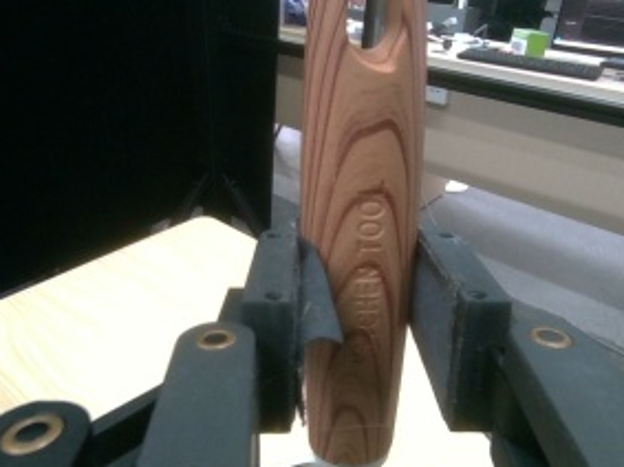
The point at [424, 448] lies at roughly 0.44 meters from the camera.
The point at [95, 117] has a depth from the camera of 1.22 meters.
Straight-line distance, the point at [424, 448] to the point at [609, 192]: 1.22 meters.
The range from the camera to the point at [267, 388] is 0.08 meters.
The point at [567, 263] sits 1.79 meters from the camera.
